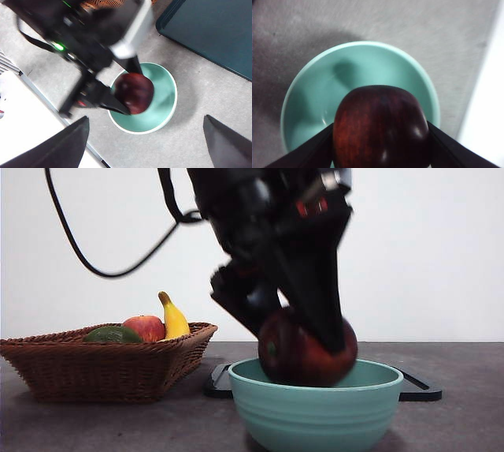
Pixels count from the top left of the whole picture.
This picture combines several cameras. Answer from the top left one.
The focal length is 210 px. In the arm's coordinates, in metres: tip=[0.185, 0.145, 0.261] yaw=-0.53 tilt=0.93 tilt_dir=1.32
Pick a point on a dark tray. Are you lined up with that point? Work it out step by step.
Dark tray: at (236, 26)
Where the gripper would land if lowered vertically: (199, 163)
Offset right in the picture: about 0.095 m
Offset up in the picture: about 0.232 m
Picture right, in the arm's axes = (cos(yaw), sin(yaw)) = (cos(-0.53), sin(-0.53)) = (0.863, -0.506)
Picture up, in the arm's axes = (-sin(yaw), cos(yaw)) = (0.506, 0.863)
Move = offset right * picture right + offset up * picture up = 0.095 * (0.863, -0.506) + 0.232 * (0.506, 0.863) = (0.199, 0.152) m
Target = tip + move = (0.185, 0.145) + (0.199, 0.152) = (0.384, 0.297) m
Length of the move = sqrt(0.199^2 + 0.152^2) = 0.250 m
Lined up (within 0.02 m)? 0.250 >= 0.02, so no
